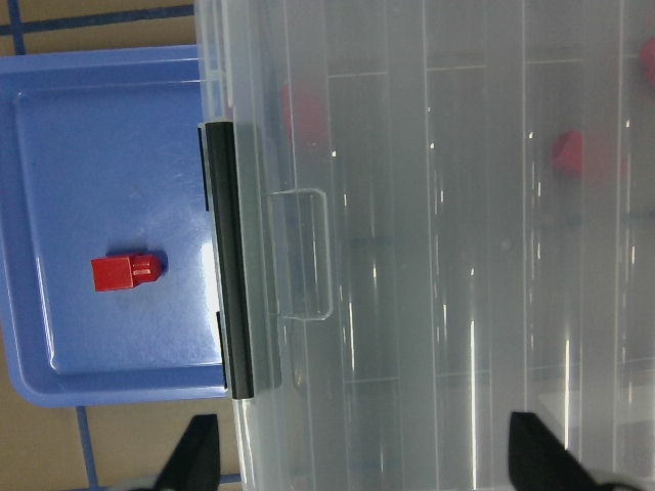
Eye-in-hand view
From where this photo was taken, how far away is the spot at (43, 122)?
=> 18.0 in
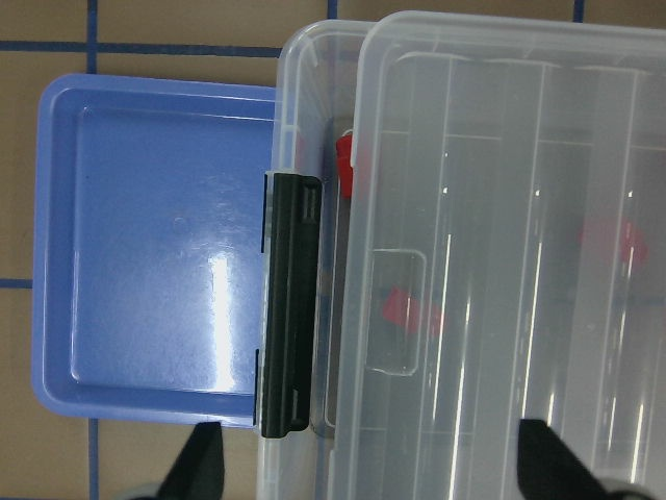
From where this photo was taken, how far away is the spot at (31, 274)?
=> 19.5 in
